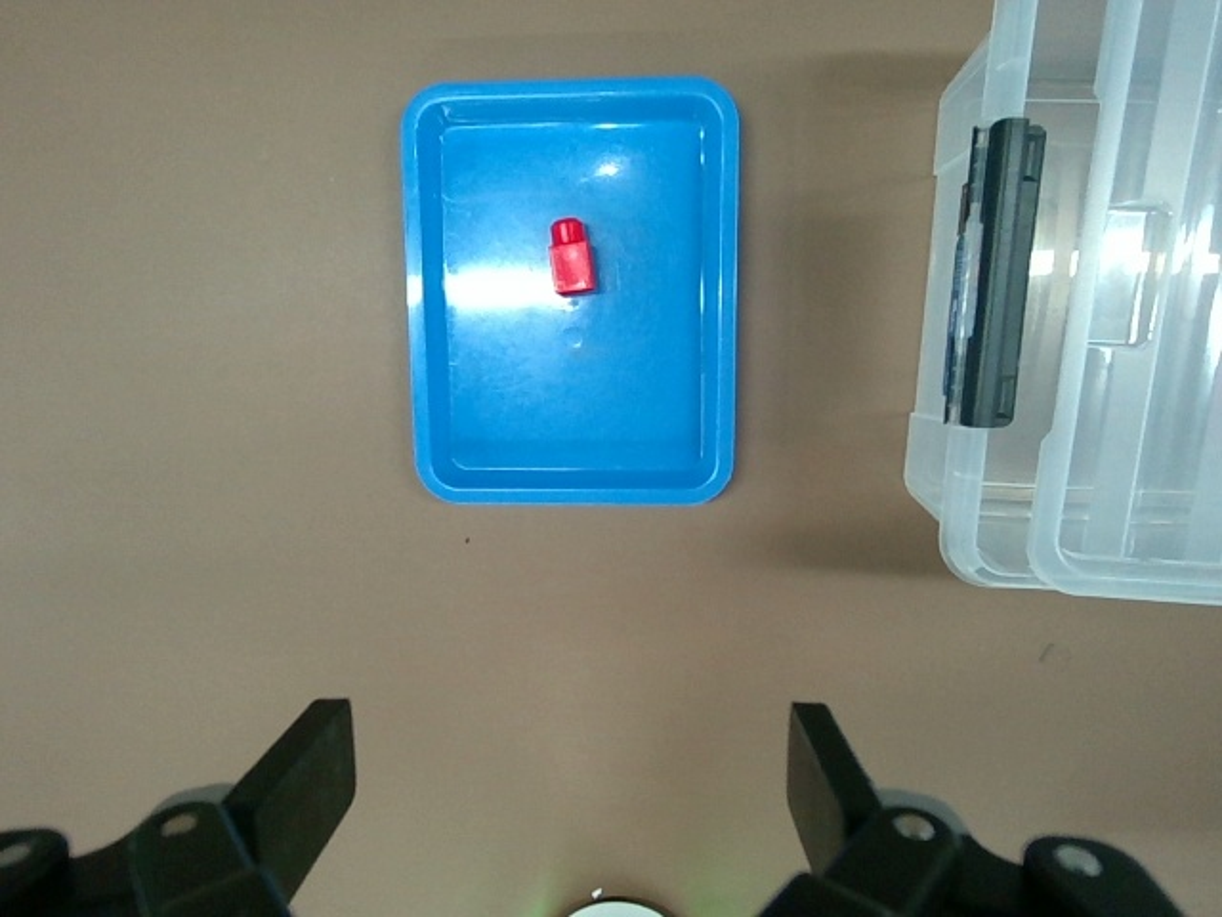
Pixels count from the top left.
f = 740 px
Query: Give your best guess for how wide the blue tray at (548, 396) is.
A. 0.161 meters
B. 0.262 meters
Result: B
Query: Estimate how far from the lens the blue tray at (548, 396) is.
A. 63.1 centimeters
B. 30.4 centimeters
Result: A
